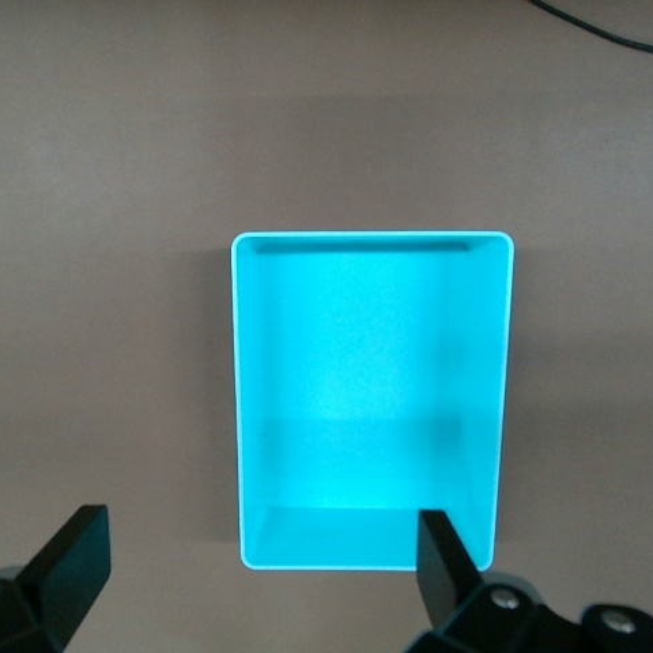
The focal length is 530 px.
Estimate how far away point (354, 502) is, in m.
0.590
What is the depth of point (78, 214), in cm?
55.3
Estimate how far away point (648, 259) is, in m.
0.539
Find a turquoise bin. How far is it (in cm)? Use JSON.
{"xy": [370, 333], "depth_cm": 55.9}
